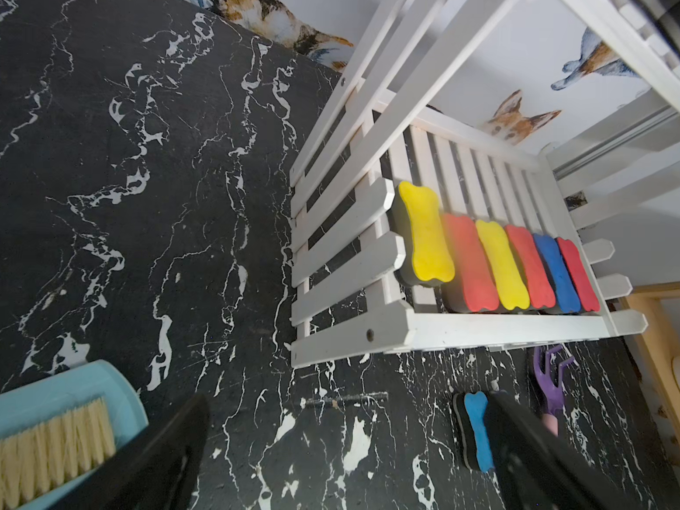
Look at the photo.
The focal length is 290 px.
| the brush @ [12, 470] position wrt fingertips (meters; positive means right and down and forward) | -0.20, 0.10, 0.03 |
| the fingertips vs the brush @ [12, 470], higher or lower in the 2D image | higher |
